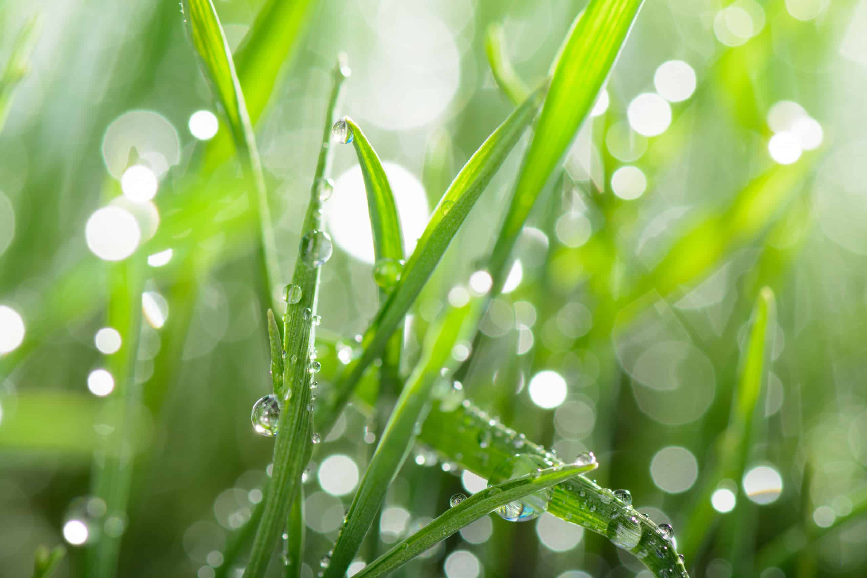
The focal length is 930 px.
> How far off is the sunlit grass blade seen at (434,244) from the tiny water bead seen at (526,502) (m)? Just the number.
0.020
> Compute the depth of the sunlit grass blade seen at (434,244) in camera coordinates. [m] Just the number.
0.069
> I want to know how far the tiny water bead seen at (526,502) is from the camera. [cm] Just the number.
6.9
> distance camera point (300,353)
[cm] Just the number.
6.3
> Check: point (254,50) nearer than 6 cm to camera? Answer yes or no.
no
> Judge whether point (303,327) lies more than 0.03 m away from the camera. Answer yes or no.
yes
